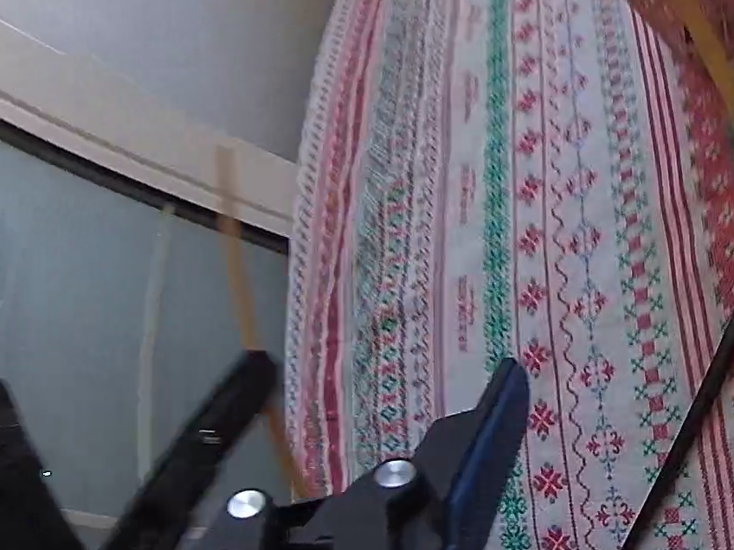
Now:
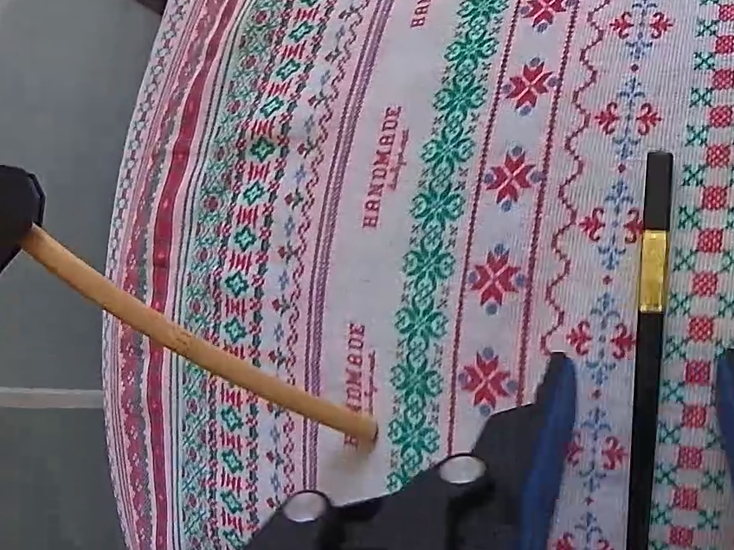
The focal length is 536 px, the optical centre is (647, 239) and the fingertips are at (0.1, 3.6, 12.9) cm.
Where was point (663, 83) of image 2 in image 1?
[598, 213]
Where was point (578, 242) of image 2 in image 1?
[573, 321]
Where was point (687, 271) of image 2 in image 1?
[632, 317]
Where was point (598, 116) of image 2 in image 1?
[569, 245]
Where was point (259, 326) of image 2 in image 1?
[407, 434]
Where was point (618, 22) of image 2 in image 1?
[568, 185]
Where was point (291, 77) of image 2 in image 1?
[396, 275]
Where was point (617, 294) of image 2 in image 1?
[598, 343]
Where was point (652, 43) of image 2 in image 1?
[588, 191]
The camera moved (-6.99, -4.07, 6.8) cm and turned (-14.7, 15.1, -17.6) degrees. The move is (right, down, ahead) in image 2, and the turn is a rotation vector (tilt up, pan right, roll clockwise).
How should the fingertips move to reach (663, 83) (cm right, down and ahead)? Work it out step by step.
Match in image 1: (598, 213)
Lens distortion: small
Corrected for the turn = (598, 213) rotated by (14.7, -15.1, 17.6) degrees = (478, 27)
Disparity in x = 478 - 663 = -185 px
Pixels from centre = 478 - 647 = -169 px
Depth = (focal length · move right - pixels from centre · move ahead) / disparity = (536 · (-6.99) - (-169) · 6.8) / (-185) = (-3746.64 - (-1149.2)) / (-185) = -2597.44 / (-185) = 14.0 cm
Right of the camera = (x - centre x) · depth / focal length = (663 - 647) · 14.0 / 536 = 0.4 cm
Down from the camera = (y - centre y) · depth / focal length = (83 - 239) · 14.0 / 536 = -4.1 cm
Offset = (right, down, depth) - fingertips = (0.4, -4.1, 14.0) - (0.1, 3.6, 12.9) = (0.3, -7.7, 1.1) cm
Would the fingertips close on that exact spot? no
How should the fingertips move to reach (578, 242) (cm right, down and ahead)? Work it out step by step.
Match in image 1: (573, 321)
Lens distortion: small
Corrected for the turn = (573, 321) rotated by (14.7, -15.1, 17.6) degrees = (420, 134)
Disparity in x = 420 - 578 = -158 px
Pixels from centre = 420 - 647 = -227 px
Depth = (focal length · move right - pixels from centre · move ahead) / disparity = (536 · (-6.99) - (-227) · 6.8) / (-158) = (-3746.64 - (-1543.6)) / (-158) = -2203.04 / (-158) = 13.9 cm
Right of the camera = (x - centre x) · depth / focal length = (578 - 647) · 13.9 / 536 = -1.8 cm
Down from the camera = (y - centre y) · depth / focal length = (242 - 239) · 13.9 / 536 = 0.1 cm
Offset = (right, down, depth) - fingertips = (-1.8, 0.1, 13.9) - (0.1, 3.6, 12.9) = (-1.9, -3.5, 1.0) cm
Would the fingertips close on that exact spot? no
